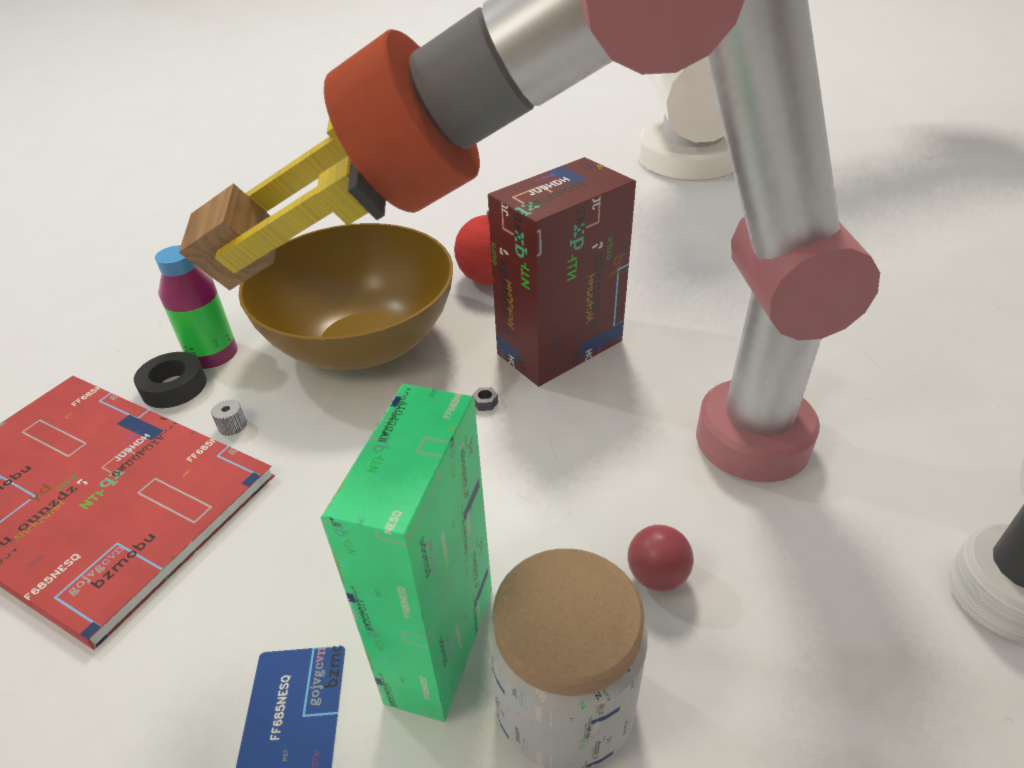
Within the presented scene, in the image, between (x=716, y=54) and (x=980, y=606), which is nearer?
(x=716, y=54)

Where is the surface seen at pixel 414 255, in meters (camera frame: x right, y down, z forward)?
(-0.098, -0.129, 0.710)

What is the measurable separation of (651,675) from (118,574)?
1.179ft

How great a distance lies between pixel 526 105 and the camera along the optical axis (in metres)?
0.34

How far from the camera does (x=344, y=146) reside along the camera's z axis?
1.092 ft

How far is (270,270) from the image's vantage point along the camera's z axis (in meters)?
0.68

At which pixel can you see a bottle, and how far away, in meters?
(194, 309), 0.624 meters

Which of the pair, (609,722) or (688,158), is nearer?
(609,722)

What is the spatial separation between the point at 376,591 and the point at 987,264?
0.74 meters

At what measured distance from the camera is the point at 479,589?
439 mm

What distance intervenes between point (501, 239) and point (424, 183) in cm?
23.0

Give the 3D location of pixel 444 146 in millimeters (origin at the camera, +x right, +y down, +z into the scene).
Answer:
(-32, -114, 341)

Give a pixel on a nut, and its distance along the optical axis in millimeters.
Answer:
(486, 395), 619 millimeters

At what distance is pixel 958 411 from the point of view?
0.59 m

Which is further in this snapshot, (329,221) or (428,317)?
(329,221)

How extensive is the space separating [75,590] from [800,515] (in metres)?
0.51

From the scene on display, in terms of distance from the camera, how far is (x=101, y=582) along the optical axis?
1.566 ft

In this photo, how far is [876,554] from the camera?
1.601 feet

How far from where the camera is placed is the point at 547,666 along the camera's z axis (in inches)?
13.02
